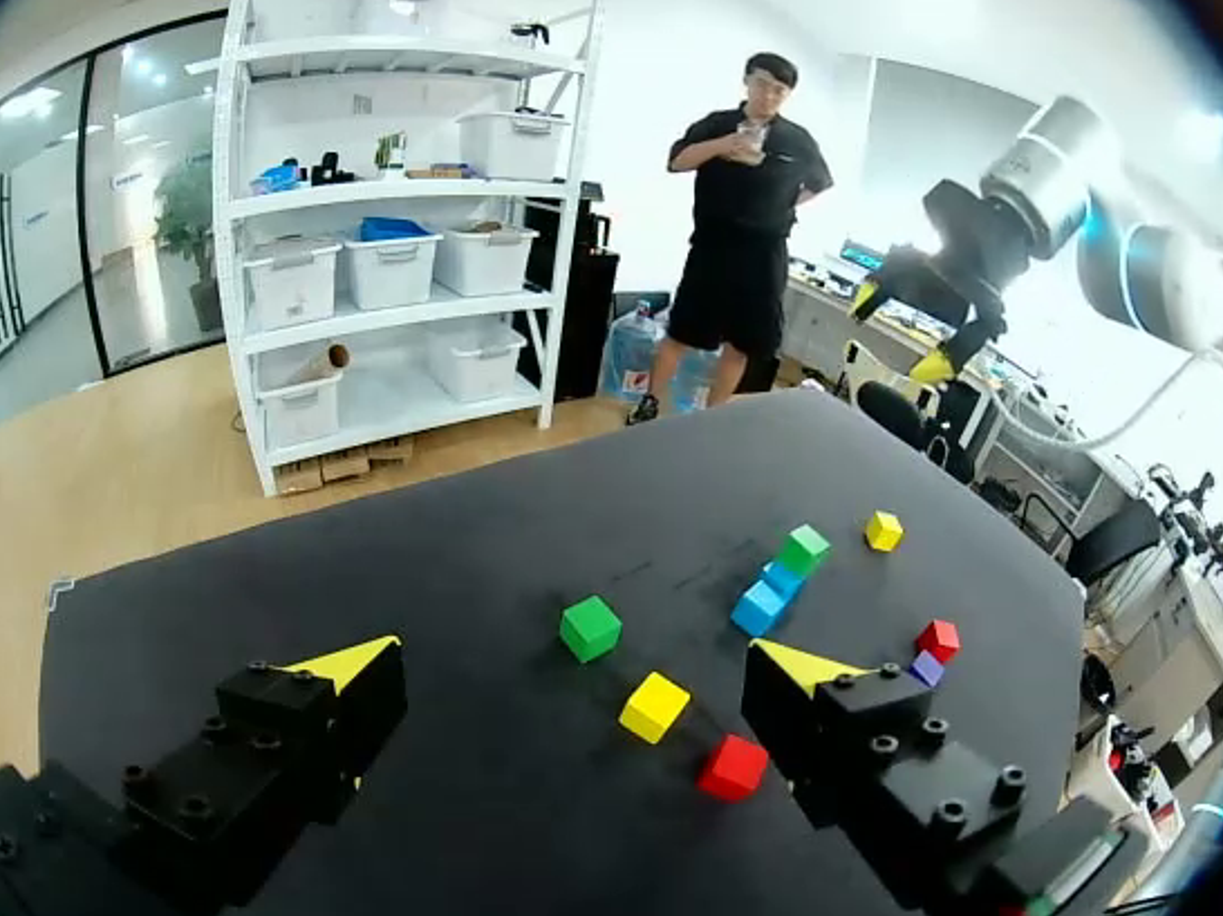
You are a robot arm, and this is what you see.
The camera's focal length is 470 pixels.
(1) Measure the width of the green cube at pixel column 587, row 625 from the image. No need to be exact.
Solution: roughly 4 cm
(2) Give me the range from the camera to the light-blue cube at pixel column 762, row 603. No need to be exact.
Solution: roughly 33 cm
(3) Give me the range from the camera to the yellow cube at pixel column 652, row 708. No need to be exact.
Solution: roughly 26 cm
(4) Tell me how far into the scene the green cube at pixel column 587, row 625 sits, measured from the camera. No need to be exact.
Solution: roughly 30 cm
